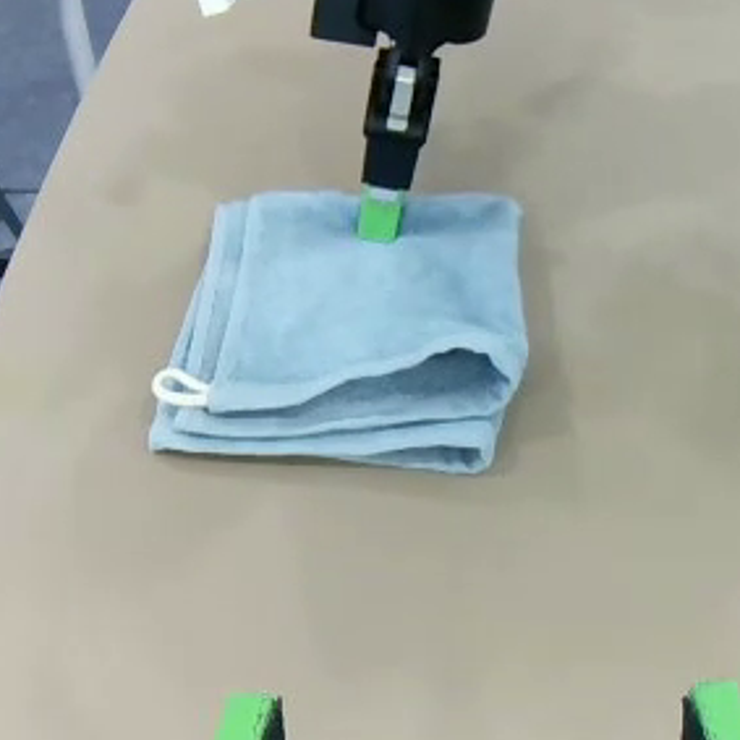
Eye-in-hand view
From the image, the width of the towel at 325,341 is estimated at 18.6cm.
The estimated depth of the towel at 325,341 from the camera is 50.1cm.
